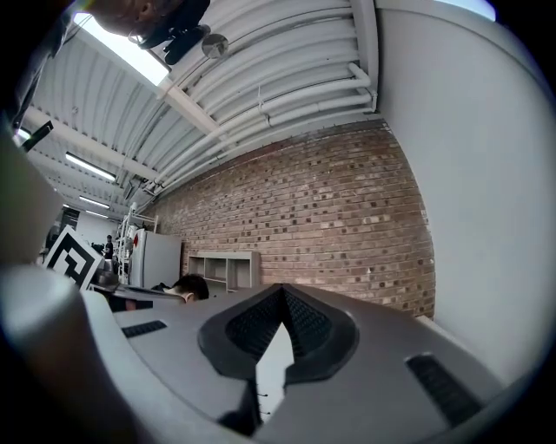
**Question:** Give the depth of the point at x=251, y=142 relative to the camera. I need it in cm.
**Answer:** 134.0 cm

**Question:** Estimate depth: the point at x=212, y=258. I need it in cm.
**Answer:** 121.6 cm

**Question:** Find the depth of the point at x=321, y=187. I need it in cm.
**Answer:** 105.2 cm

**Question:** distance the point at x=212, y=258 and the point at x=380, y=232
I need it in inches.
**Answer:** 58.5 in

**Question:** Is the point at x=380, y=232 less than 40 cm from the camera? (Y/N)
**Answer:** N

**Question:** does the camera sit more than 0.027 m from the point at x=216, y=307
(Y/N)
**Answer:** Y

